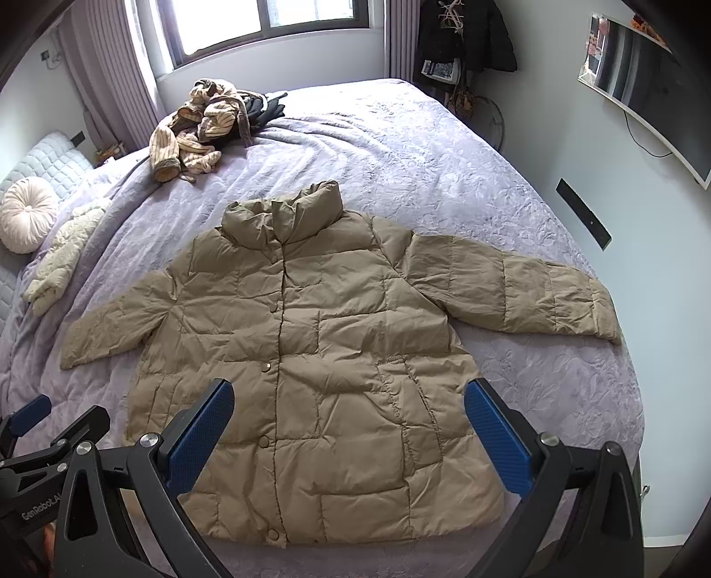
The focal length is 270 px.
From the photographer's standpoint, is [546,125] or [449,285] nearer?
[449,285]

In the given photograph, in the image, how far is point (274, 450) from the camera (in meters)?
0.302

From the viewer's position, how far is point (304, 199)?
492mm

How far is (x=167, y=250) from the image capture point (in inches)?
22.37

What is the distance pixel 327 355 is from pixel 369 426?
0.386ft

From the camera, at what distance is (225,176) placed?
710 mm

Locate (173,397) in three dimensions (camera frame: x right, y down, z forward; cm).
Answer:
(-27.9, 14.8, 35.6)

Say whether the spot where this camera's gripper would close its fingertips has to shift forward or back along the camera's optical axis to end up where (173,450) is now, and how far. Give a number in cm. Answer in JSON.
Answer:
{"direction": "back", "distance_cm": 6.7}

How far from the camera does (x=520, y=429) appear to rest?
7.0 centimetres

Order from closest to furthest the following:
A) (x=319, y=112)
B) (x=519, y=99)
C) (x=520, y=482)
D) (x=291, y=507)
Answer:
(x=520, y=482) < (x=291, y=507) < (x=319, y=112) < (x=519, y=99)

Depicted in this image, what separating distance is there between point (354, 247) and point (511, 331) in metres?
0.307

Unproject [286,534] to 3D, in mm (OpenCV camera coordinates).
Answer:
(-74, 279, 241)

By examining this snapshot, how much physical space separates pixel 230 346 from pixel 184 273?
208mm

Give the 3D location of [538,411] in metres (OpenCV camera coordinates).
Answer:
(0.288, 0.161, 0.317)

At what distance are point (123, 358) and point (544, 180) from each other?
1.990 metres

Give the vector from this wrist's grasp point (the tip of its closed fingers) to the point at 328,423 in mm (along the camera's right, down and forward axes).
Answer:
(-25, 110, 189)

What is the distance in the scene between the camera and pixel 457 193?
22.65 inches

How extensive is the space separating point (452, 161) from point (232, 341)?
702 millimetres

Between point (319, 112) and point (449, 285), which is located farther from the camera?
point (319, 112)

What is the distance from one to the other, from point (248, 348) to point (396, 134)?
782 mm

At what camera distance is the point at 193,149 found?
74.9 cm

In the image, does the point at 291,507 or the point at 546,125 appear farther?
the point at 546,125

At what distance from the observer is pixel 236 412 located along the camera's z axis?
12.72 inches

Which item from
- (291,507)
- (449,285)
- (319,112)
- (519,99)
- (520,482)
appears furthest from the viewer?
(519,99)

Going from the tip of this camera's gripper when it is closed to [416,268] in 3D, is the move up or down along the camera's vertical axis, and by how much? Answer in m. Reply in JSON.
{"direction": "up", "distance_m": 0.096}

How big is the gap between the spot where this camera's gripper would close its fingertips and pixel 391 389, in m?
0.233

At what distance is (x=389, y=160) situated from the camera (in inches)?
26.45
